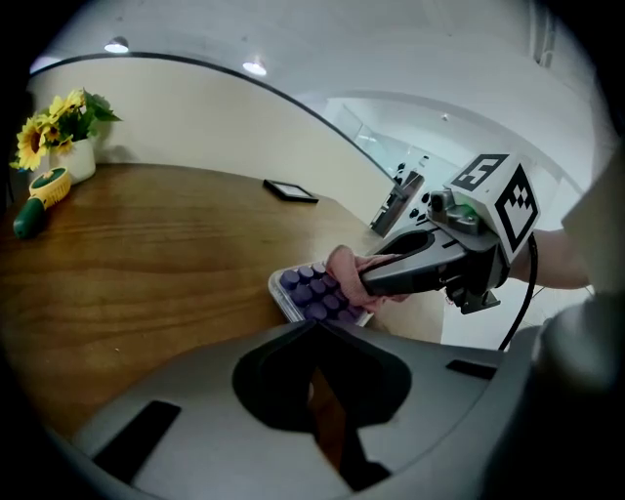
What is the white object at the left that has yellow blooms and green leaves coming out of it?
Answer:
It is a vase or pot of sunflowers.
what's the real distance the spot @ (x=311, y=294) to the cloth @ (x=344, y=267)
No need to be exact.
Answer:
about 2 inches
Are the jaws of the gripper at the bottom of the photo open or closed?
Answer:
The gripper's jaws are slightly open, with a narrow gap between them.
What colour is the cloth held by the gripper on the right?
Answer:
The cloth is pink.
